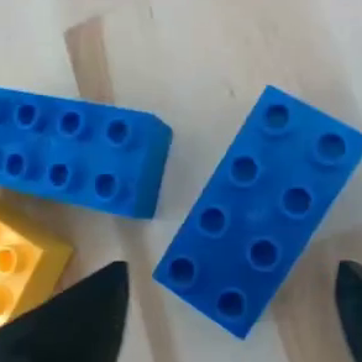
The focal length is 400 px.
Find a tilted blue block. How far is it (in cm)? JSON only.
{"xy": [264, 209], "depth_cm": 9.7}
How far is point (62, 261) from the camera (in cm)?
13.7
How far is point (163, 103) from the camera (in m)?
0.14
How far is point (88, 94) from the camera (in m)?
0.14
